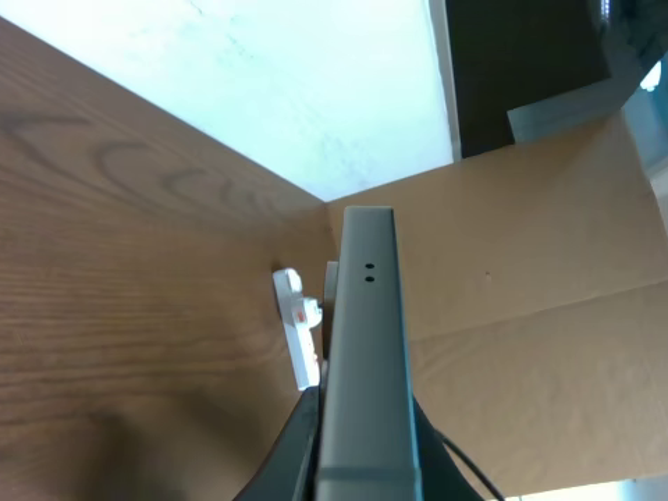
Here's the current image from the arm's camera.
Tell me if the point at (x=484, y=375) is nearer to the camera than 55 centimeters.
no
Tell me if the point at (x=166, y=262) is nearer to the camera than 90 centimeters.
yes
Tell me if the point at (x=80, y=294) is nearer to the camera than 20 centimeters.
no
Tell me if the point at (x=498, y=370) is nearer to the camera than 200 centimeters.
yes
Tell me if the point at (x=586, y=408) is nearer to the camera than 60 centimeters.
no
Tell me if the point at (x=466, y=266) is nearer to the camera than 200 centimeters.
yes
